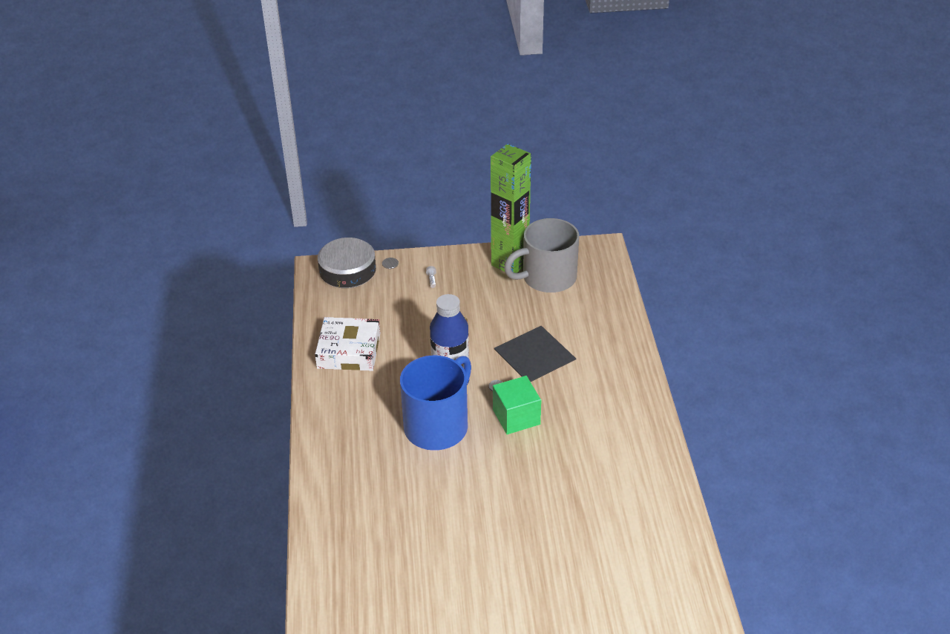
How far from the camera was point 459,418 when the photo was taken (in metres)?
1.503

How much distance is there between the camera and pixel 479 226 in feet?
10.809

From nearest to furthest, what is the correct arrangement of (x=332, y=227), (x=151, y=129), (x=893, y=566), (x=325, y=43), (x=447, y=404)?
(x=447, y=404)
(x=893, y=566)
(x=332, y=227)
(x=151, y=129)
(x=325, y=43)

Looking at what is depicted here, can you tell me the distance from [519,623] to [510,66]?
2.856m

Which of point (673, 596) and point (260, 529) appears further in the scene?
point (260, 529)

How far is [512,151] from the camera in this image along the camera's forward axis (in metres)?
1.668

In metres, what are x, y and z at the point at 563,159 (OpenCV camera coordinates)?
(0.263, -0.465, 3.528)

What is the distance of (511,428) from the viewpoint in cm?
153.3

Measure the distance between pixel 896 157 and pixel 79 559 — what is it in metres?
2.510

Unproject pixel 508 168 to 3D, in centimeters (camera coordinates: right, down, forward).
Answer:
(4.7, -20.6, 165.0)

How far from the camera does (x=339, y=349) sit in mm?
1620

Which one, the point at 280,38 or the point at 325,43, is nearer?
the point at 280,38

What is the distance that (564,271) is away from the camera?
1.723 metres

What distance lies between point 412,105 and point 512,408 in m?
2.398

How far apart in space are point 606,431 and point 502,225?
36.1 cm

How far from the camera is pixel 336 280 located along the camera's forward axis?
5.724 feet

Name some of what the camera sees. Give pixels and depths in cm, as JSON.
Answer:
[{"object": "block", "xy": [516, 404], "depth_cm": 151.2}, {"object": "mug", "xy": [439, 415], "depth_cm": 147.8}]

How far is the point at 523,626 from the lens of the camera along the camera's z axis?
132.5cm
